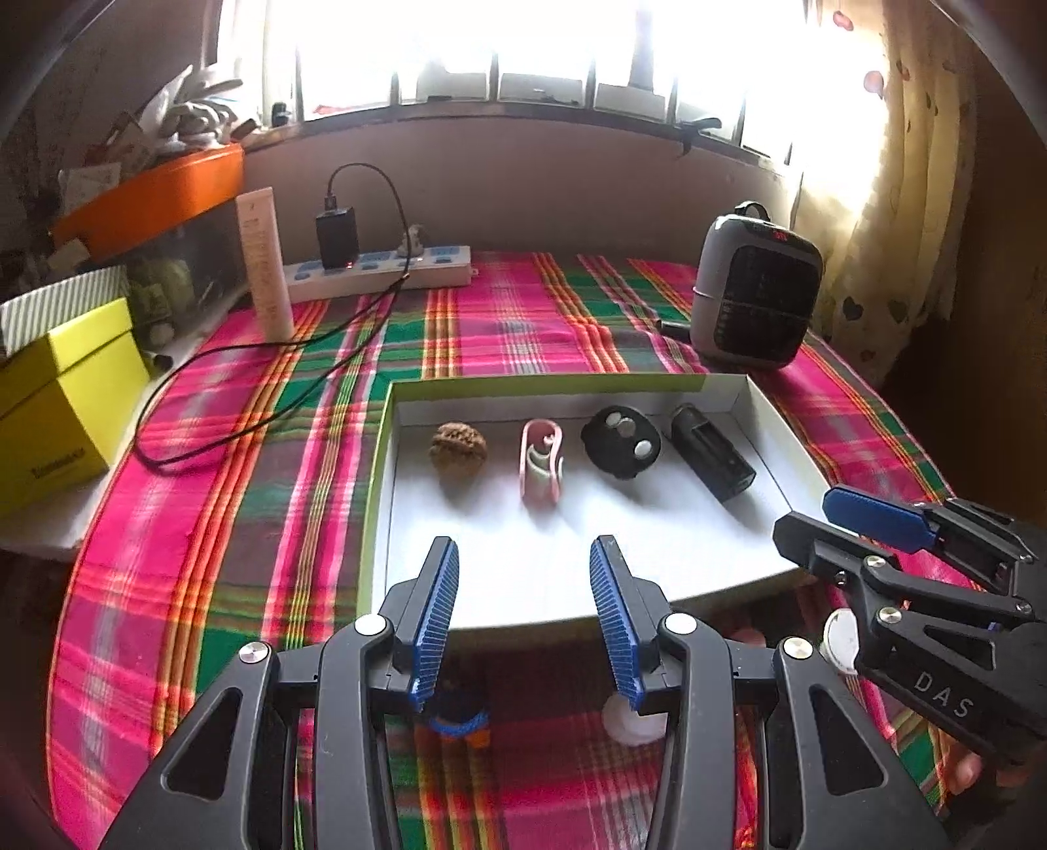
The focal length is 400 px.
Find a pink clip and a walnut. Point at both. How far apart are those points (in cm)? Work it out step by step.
Pink clip: pixel (543, 438), depth: about 22.6 cm
Walnut: pixel (459, 446), depth: about 20.7 cm
Difference across the image: about 4.4 cm
Depth difference = 22.6 - 20.7 = 1.9 cm
Total distance = sqrt(difference across the image^2 + depth difference^2) = sqrt(4.4^2 + 1.9^2) = 4.8 cm
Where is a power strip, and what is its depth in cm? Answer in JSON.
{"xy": [442, 267], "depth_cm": 39.5}
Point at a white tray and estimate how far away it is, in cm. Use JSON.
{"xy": [710, 553], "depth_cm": 19.2}
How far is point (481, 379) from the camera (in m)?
0.232
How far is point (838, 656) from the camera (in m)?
0.117
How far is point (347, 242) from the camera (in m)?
0.384
